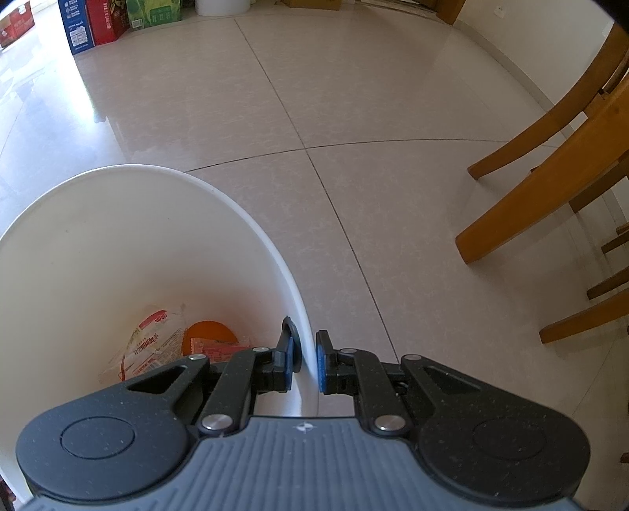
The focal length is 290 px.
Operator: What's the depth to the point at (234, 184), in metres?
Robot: approx. 0.458 metres
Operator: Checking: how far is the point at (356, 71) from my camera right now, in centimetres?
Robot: approx. 66.9 centimetres
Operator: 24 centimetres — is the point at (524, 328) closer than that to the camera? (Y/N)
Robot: N
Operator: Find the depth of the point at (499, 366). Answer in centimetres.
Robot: approx. 43.3 centimetres
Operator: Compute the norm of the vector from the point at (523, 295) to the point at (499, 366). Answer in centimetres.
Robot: approx. 17.9 centimetres
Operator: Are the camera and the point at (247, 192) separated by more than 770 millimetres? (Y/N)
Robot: N
